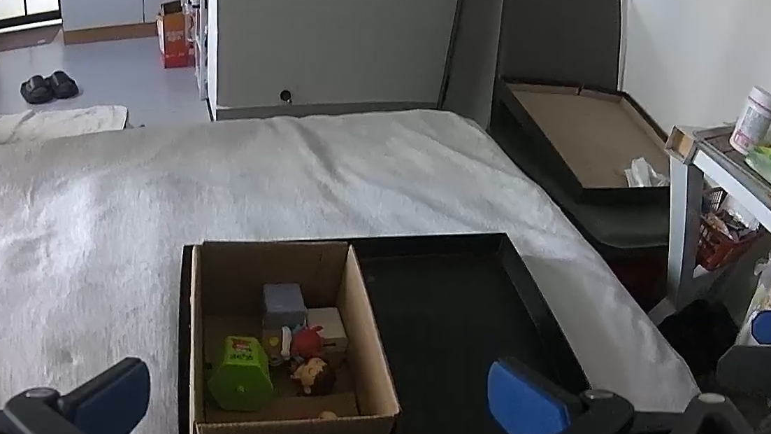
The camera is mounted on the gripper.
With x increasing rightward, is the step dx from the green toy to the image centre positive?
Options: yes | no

yes

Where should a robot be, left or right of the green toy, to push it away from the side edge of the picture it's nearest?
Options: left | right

left

